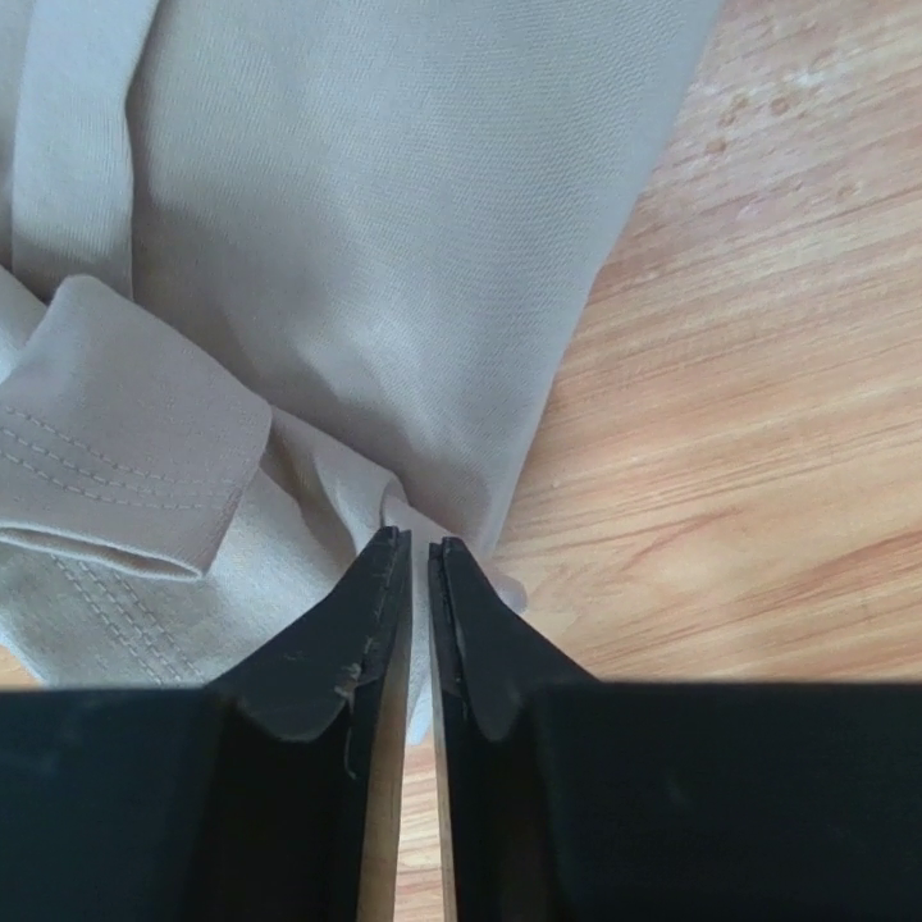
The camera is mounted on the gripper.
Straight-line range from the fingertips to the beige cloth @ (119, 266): 8 cm.
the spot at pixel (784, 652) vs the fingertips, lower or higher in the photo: Lower.
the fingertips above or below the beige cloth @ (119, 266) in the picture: Below.
